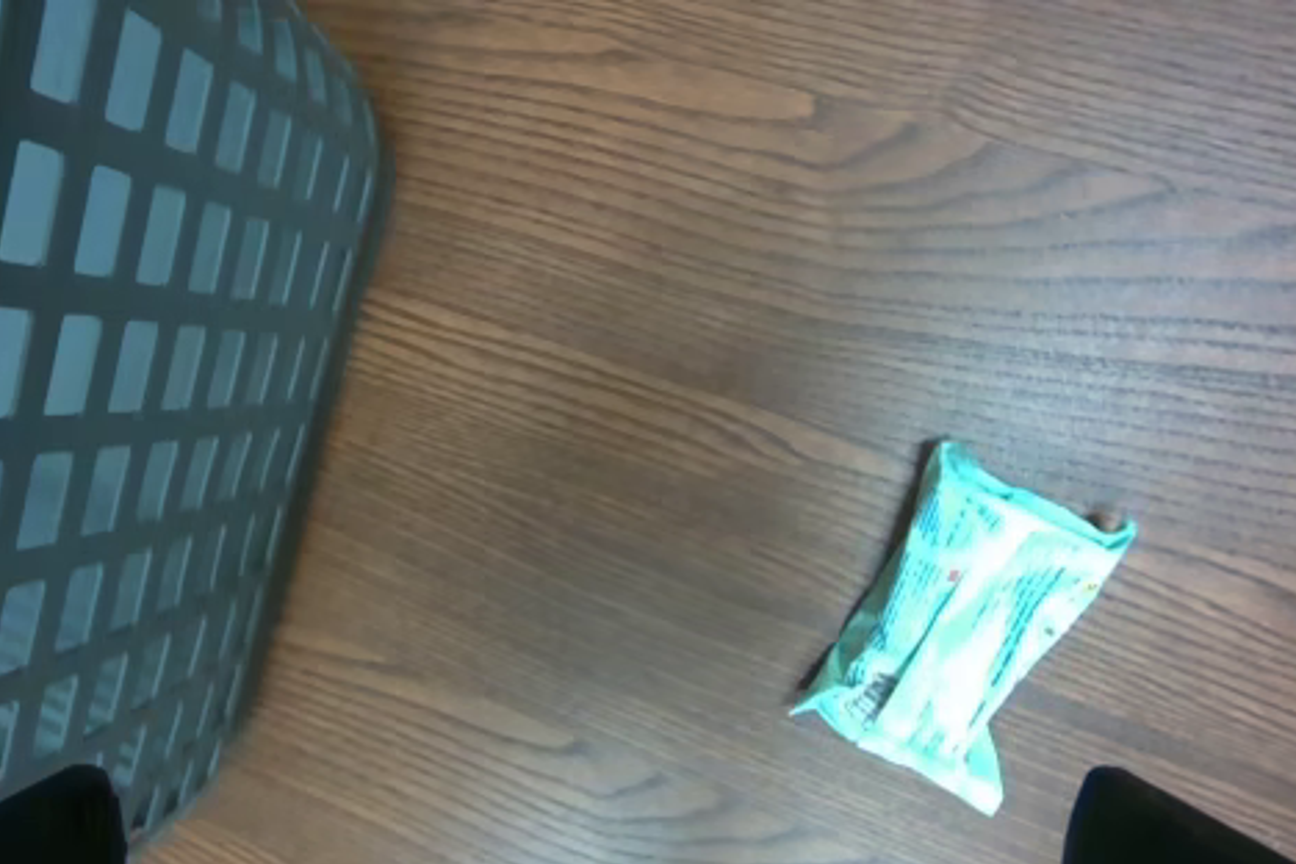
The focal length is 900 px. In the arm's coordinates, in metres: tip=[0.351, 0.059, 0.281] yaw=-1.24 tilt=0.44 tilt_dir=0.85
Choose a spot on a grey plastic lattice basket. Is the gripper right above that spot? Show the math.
Grey plastic lattice basket: pixel (78, 192)
Going straight down, the gripper lands at: (730, 529)
Offset right in the picture ≈ -0.138 m
Offset up in the picture ≈ 0.094 m
Picture right, in the arm's axes = (cos(yaw), sin(yaw)) = (cos(-1.24), sin(-1.24)) = (0.325, -0.946)
Picture up, in the arm's axes = (-sin(yaw), cos(yaw)) = (0.946, 0.325)
Move = offset right · picture right + offset up · picture up = -0.138 · (0.325, -0.946) + 0.094 · (0.946, 0.325) = (0.044, 0.161) m
Goal = tip + move = (0.351, 0.059) + (0.044, 0.161) = (0.395, 0.220) m
Distance to move = √(0.044² + 0.161²) = 0.167 m
Lined up (within 0.02 m)? 0.167 ≥ 0.02, so no
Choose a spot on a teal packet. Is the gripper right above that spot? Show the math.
Teal packet: pixel (995, 577)
Going straight down, the gripper lands at: (730, 529)
Offset right in the picture ≈ 0.101 m
Offset up in the picture ≈ -0.014 m
Picture right, in the arm's axes = (cos(yaw), sin(yaw)) = (cos(-1.24), sin(-1.24)) = (0.325, -0.946)
Picture up, in the arm's axes = (-sin(yaw), cos(yaw)) = (0.946, 0.325)
Move = offset right · picture right + offset up · picture up = 0.101 · (0.325, -0.946) + (-0.014) · (0.946, 0.325) = (0.020, -0.100) m
Goal = tip + move = (0.351, 0.059) + (0.020, -0.100) = (0.371, -0.041) m
Distance to move = √(0.020² + (-0.100)²) = 0.102 m
Lined up (within 0.02 m)? 0.102 ≥ 0.02, so no
